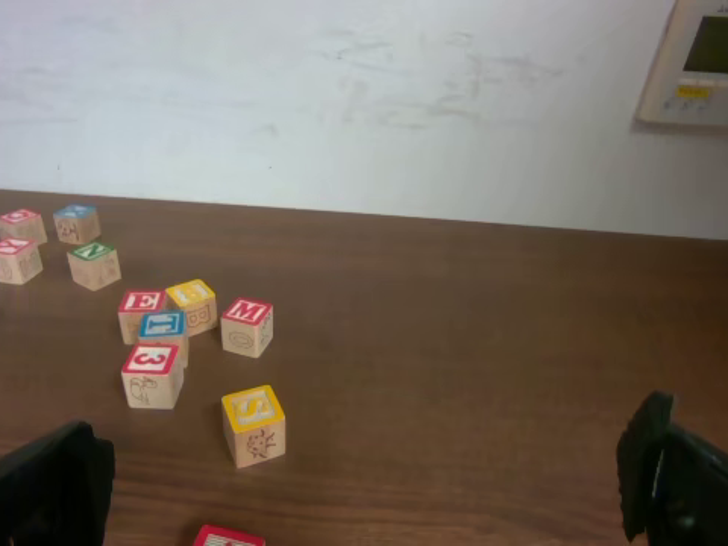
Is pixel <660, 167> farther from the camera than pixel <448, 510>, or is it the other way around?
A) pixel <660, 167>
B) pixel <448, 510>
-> A) pixel <660, 167>
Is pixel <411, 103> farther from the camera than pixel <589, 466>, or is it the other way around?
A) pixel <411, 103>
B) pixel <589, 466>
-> A) pixel <411, 103>
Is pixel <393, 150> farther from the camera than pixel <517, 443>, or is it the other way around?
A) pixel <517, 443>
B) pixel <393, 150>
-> B) pixel <393, 150>
